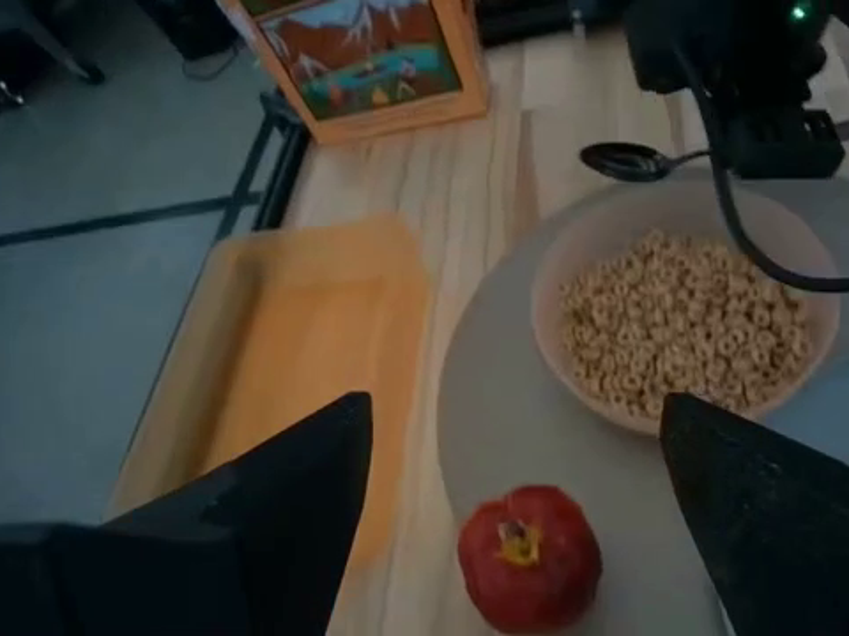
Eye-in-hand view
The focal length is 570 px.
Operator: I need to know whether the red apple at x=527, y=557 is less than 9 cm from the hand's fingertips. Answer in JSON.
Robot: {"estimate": false}
